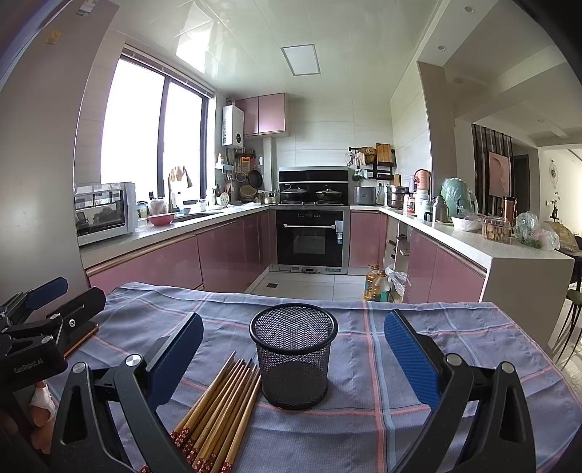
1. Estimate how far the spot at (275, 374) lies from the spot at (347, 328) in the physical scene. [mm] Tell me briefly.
185 mm
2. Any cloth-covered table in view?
yep
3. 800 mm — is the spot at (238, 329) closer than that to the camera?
yep
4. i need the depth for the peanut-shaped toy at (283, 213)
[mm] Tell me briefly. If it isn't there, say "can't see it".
can't see it
